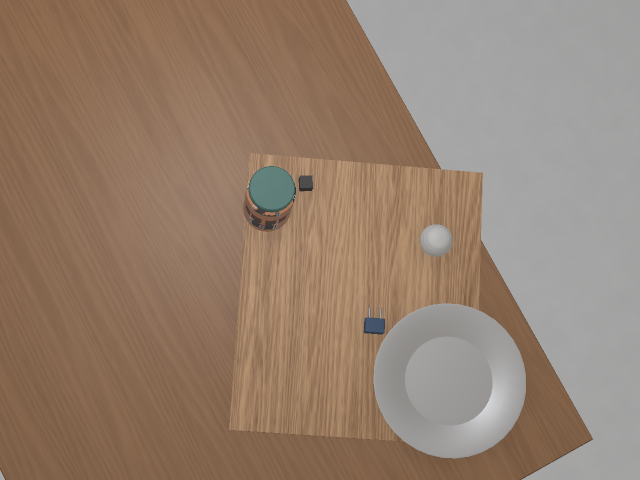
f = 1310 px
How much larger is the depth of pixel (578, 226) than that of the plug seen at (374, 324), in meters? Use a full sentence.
How much farther pixel (578, 226) is than the plug seen at (374, 324) from the camera: 0.97m.
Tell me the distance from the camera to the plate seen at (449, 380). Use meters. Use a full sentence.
Seen from the camera, the plate seen at (449, 380) lies at a depth of 2.26m.
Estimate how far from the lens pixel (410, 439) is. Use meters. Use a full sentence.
The distance from the camera to pixel (410, 439) comes out to 2.22m.
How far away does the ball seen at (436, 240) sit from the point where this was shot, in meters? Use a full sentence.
Seen from the camera, the ball seen at (436, 240) lies at a depth of 2.26m.
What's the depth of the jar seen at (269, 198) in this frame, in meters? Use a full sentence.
From the viewpoint of this photo, the jar seen at (269, 198) is 2.16m away.
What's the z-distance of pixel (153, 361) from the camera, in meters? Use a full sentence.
The distance from the camera to pixel (153, 361) is 2.22m.
